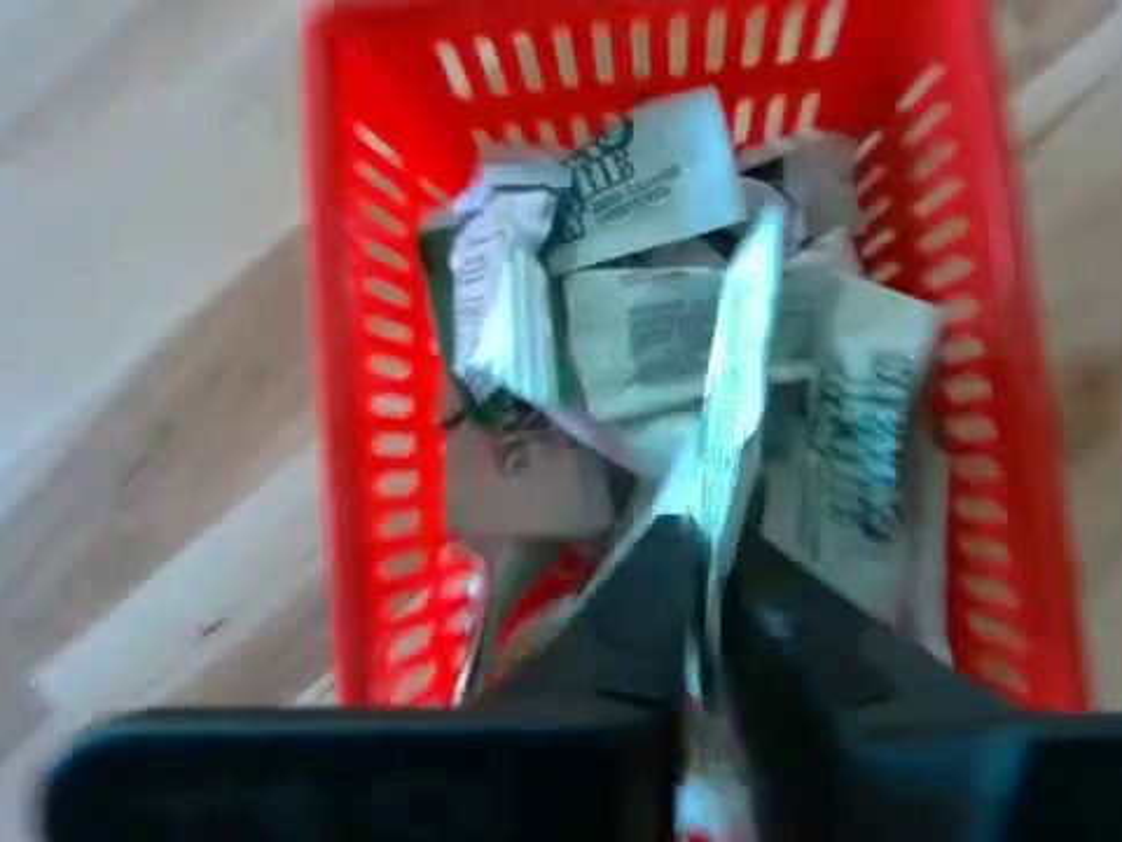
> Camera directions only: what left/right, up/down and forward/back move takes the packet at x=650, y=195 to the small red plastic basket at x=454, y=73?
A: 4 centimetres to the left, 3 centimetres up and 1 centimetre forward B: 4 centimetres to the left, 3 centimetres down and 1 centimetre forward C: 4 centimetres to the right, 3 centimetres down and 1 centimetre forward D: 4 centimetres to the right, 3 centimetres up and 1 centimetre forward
A
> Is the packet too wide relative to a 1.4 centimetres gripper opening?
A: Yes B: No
A
